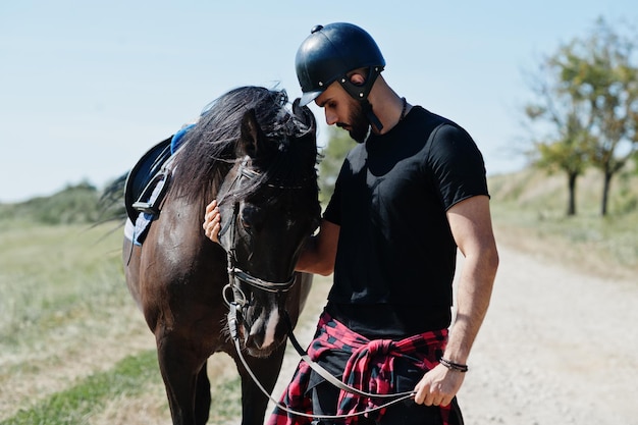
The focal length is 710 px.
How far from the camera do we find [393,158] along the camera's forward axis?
267cm

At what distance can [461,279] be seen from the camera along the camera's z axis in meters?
2.52

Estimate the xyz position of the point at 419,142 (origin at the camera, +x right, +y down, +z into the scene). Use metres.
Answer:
(0.37, -0.26, 2.61)

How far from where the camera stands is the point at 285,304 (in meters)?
3.15

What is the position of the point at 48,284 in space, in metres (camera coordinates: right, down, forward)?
(-5.84, 1.56, 15.41)

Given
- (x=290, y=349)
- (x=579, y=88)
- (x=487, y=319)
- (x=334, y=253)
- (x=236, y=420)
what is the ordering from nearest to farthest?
(x=334, y=253) → (x=236, y=420) → (x=290, y=349) → (x=487, y=319) → (x=579, y=88)

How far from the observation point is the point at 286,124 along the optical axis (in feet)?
9.86

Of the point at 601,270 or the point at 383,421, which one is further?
the point at 601,270

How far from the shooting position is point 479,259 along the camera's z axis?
8.03 ft

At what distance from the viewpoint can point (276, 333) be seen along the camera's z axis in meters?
2.76

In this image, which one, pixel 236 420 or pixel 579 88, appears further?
pixel 579 88

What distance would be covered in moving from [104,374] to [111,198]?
174 centimetres

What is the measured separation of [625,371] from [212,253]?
17.7ft

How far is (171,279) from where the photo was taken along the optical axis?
344 centimetres

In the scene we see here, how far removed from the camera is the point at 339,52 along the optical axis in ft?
9.00

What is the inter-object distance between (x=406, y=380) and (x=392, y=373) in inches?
2.1

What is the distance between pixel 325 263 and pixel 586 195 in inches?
1671

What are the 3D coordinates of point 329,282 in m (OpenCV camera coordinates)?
(0.20, 1.33, 13.52)

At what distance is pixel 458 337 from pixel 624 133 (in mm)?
28271

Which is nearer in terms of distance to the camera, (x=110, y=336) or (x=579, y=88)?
(x=110, y=336)

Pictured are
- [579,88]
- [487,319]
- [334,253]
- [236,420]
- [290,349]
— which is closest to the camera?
[334,253]

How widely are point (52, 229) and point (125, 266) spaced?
121 feet

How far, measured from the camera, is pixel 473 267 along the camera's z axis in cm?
245
